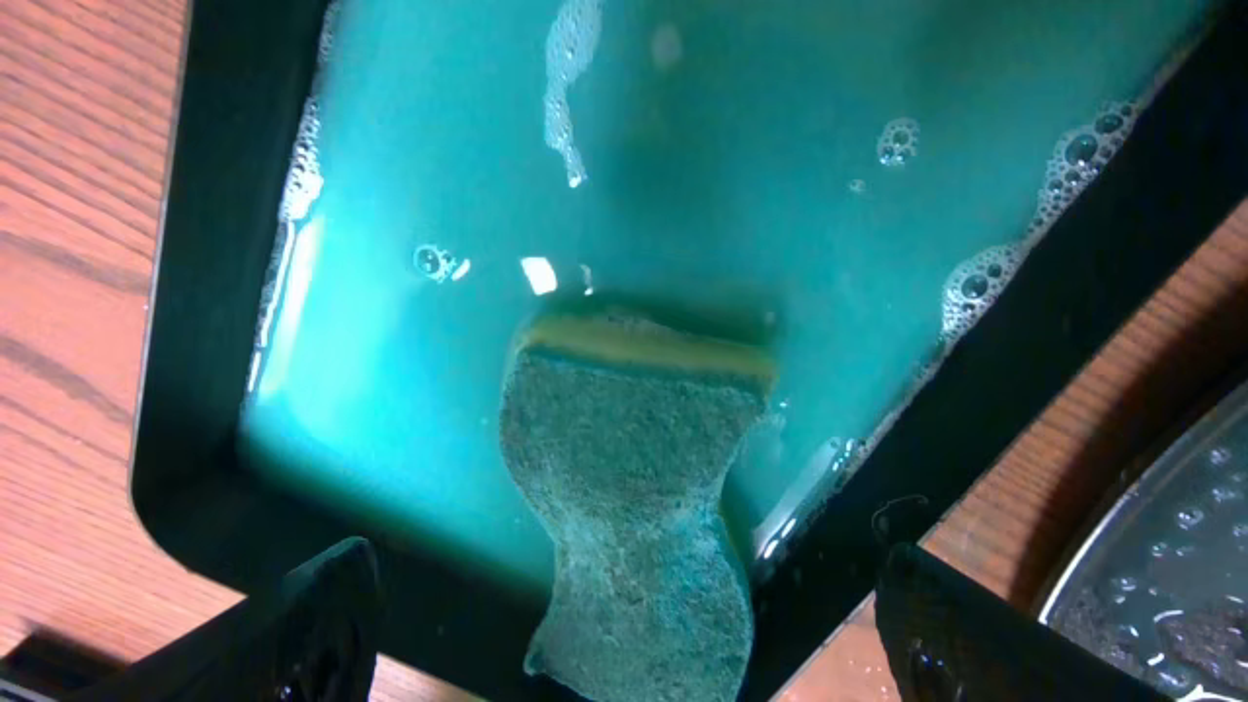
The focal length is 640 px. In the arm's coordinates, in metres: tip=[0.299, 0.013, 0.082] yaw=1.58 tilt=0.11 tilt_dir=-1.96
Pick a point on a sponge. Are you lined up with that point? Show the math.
Sponge: at (634, 398)
Going straight down, the gripper lands at: (649, 404)
Gap right in the picture ≈ -0.003 m
Gap up in the picture ≈ 0.001 m
Picture right, in the arm's axes = (cos(yaw), sin(yaw)) = (cos(1.58), sin(1.58)) = (-0.009, 1.000)
Picture up, in the arm's axes = (-sin(yaw), cos(yaw)) = (-1.000, -0.009)
Move = gap right × picture right + gap up × picture up = -0.003 × (-0.009, 1.000) + 0.001 × (-1.000, -0.009) = (-0.001, -0.003) m
Target = tip + move = (0.299, 0.013) + (-0.001, -0.003) = (0.298, 0.010) m
Distance to move = √((-0.001)² + (-0.003)²) = 0.003 m
Lined up (within 0.02 m)? 0.003 < 0.02, so yes
